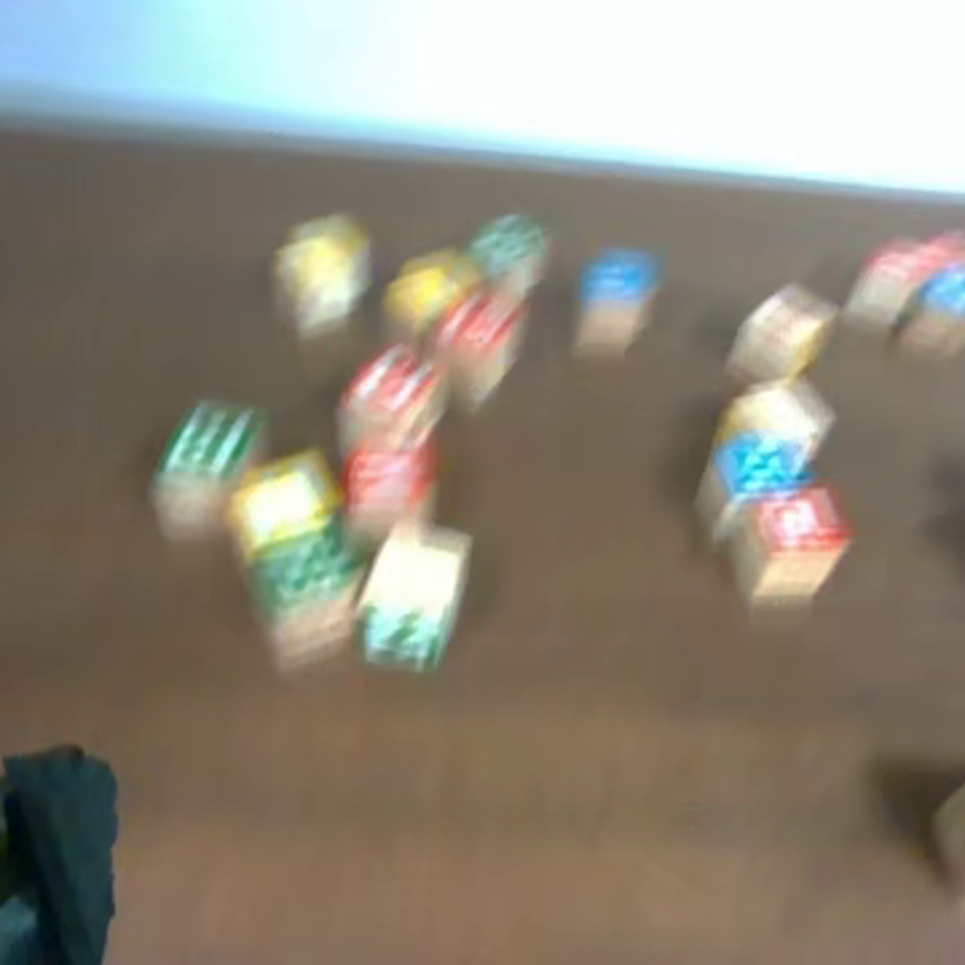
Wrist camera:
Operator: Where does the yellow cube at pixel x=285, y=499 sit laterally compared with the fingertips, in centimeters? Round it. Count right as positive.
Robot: -10
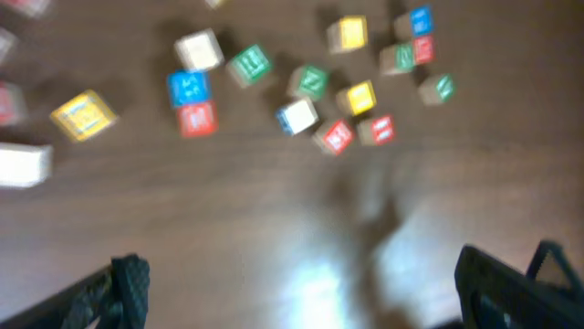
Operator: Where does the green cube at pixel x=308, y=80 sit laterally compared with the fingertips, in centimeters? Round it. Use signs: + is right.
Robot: 2
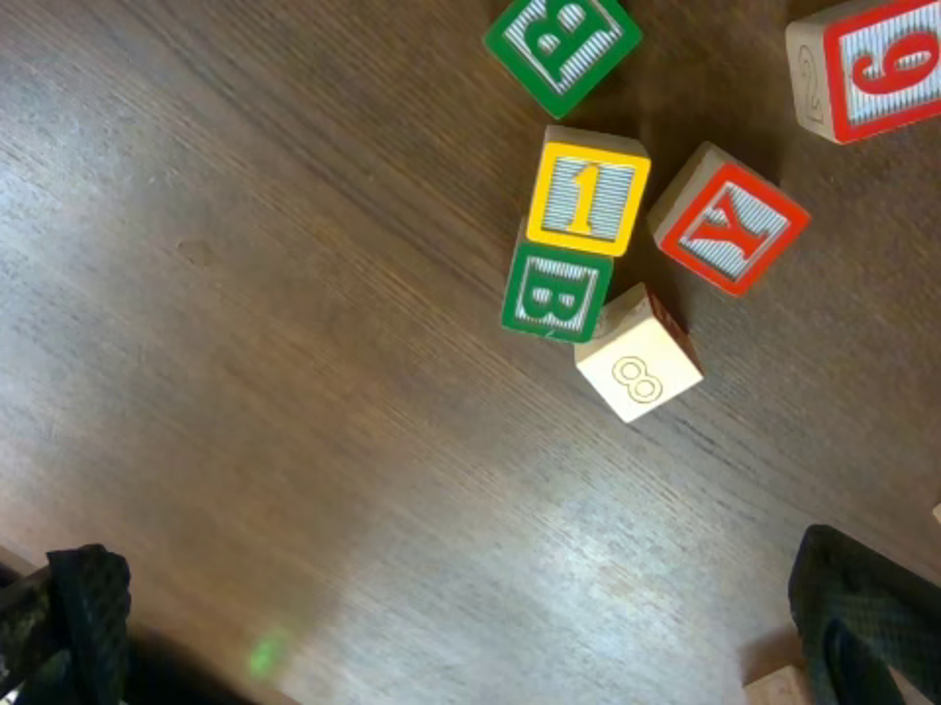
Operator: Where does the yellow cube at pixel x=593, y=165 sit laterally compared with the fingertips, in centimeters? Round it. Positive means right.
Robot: 4
